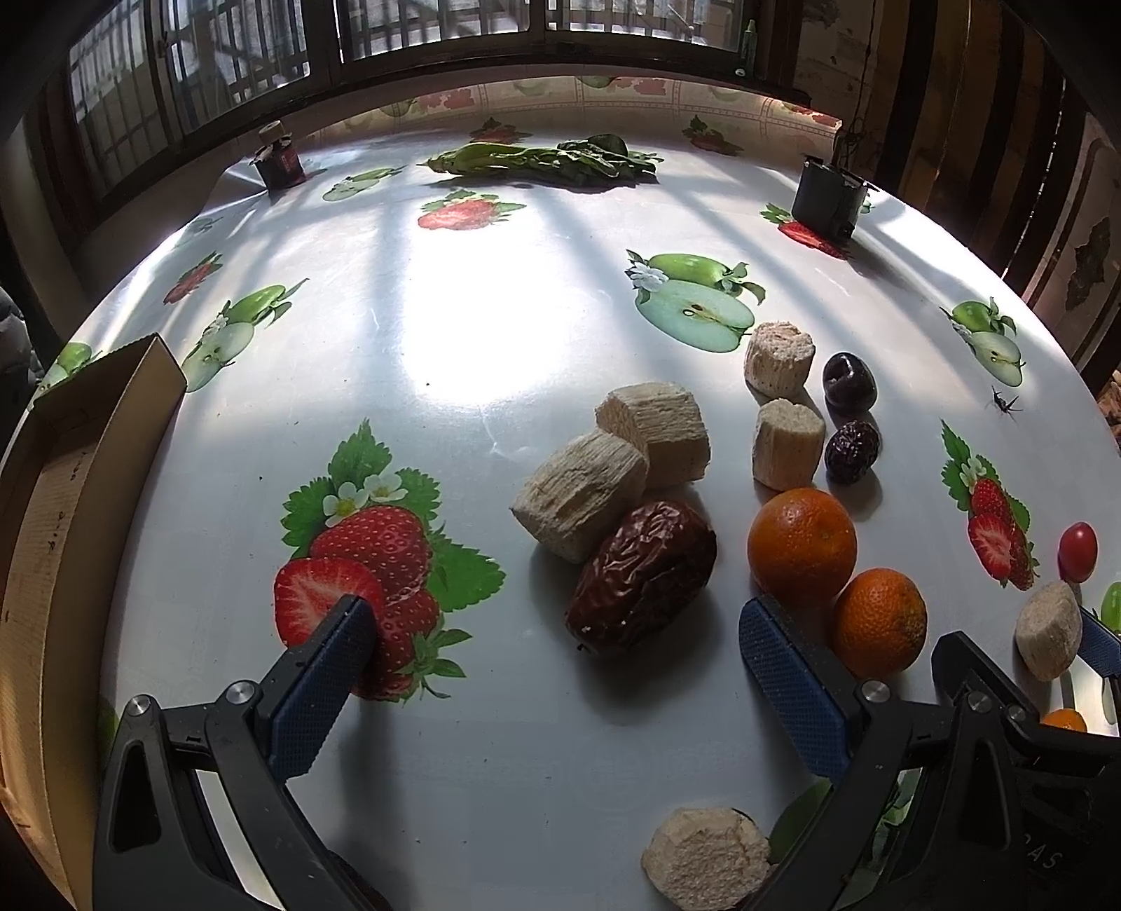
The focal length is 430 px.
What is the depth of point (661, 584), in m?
0.095
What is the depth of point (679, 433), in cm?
11.5
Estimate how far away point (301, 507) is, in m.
0.129
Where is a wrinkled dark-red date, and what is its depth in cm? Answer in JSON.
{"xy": [642, 572], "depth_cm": 9.4}
